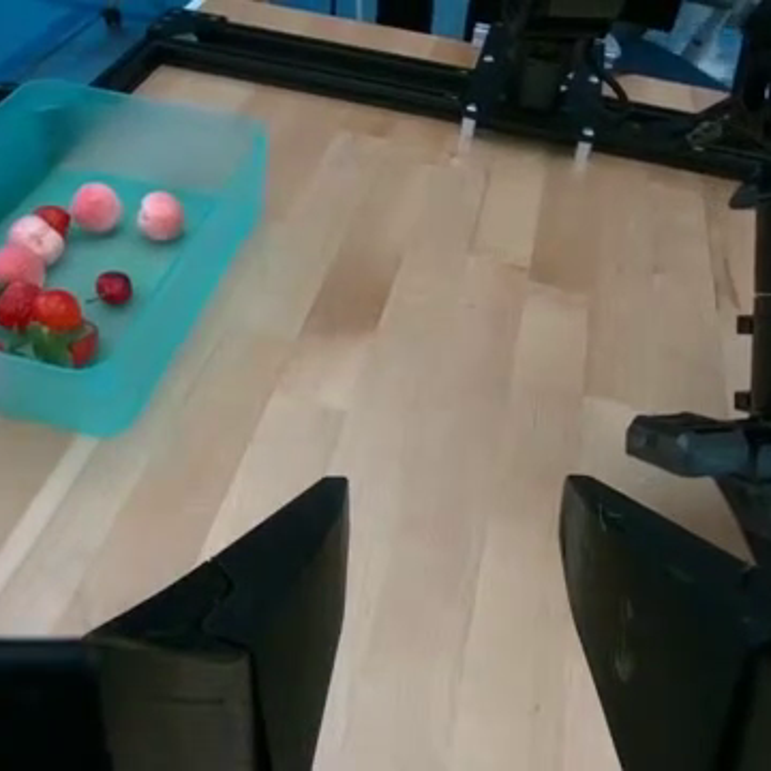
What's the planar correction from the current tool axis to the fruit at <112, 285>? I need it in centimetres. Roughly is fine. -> Left: 19cm, then down: 3cm.
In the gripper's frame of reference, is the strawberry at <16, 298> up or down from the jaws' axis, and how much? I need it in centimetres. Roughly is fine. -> Down: 3cm.
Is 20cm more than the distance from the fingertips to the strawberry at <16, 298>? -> No.
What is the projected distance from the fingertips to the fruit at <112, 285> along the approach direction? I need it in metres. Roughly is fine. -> Approx. 0.35m.
